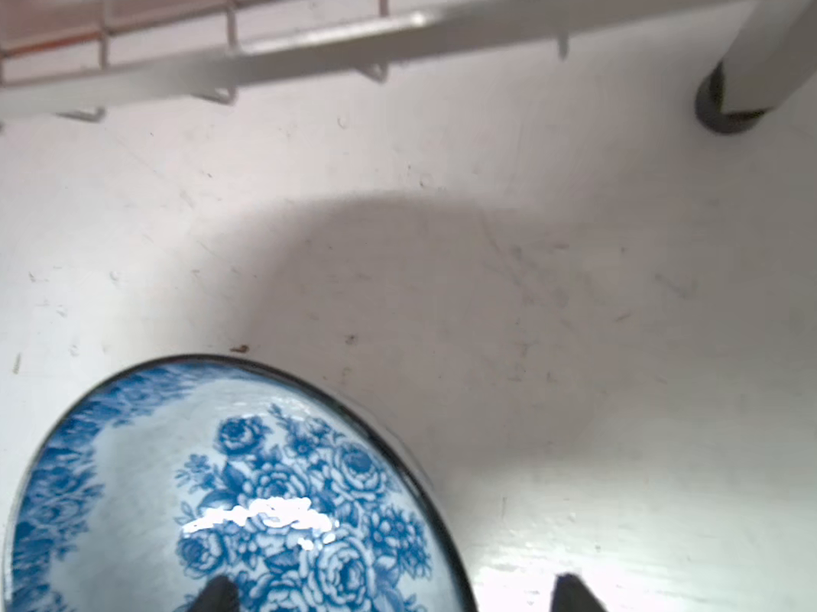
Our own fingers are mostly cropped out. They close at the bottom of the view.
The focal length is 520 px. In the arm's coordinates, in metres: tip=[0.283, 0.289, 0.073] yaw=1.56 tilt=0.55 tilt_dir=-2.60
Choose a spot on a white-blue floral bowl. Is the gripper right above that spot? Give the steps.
White-blue floral bowl: pixel (244, 553)
Going straight down, the gripper lands at: (452, 487)
Gap right in the image ≈ -0.063 m
Gap up in the image ≈ -0.022 m
Image right, in the arm's axes = (cos(yaw), sin(yaw)) = (cos(1.56), sin(1.56)) = (0.011, 1.000)
Image up, in the arm's axes = (-sin(yaw), cos(yaw)) = (-1.000, 0.011)
Move = gap right × image right + gap up × image up = -0.063 × (0.011, 1.000) + (-0.022) × (-1.000, 0.011) = (0.021, -0.063) m
New position = tip + move = (0.283, 0.289) + (0.021, -0.063) = (0.304, 0.226) m
Length of the move = √(0.021² + (-0.063)²) = 0.066 m
Lined up (within 0.02 m)? 0.066 ≥ 0.02, so no
